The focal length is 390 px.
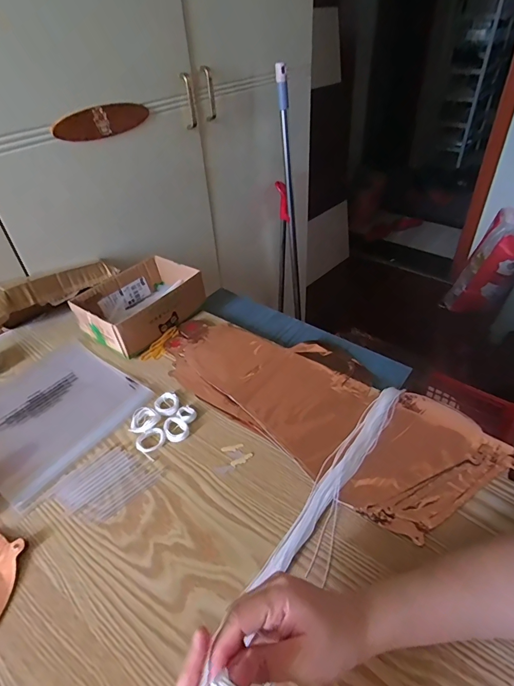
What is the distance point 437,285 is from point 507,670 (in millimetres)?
2210

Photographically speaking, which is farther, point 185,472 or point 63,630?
point 185,472

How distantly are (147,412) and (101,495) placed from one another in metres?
0.116

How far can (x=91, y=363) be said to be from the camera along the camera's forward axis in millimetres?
611

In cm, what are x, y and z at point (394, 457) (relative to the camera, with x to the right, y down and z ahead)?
(16.6, 13.7, 46.7)

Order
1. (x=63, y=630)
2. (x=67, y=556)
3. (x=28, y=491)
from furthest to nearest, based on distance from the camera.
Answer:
1. (x=28, y=491)
2. (x=67, y=556)
3. (x=63, y=630)

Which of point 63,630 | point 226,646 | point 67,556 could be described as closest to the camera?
point 226,646

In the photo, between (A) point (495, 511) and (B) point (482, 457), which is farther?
(B) point (482, 457)

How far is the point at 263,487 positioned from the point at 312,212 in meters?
2.264

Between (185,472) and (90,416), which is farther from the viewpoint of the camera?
(90,416)

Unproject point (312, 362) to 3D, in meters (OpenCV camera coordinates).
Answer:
(0.087, 0.030, 0.600)

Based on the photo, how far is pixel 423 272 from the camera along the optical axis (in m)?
2.485

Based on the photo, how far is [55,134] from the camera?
2.131 feet

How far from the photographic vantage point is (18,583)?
390mm

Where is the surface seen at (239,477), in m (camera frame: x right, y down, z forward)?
(-0.020, 0.156, 0.459)

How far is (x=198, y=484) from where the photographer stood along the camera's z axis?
454mm

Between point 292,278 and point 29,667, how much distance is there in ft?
3.823

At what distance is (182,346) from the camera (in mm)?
618

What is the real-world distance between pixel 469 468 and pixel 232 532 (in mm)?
280

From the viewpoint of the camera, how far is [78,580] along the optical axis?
38.7 cm

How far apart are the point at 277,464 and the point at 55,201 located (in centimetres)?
60.9

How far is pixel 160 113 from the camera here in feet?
2.568

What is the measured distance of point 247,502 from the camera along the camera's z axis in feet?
1.433
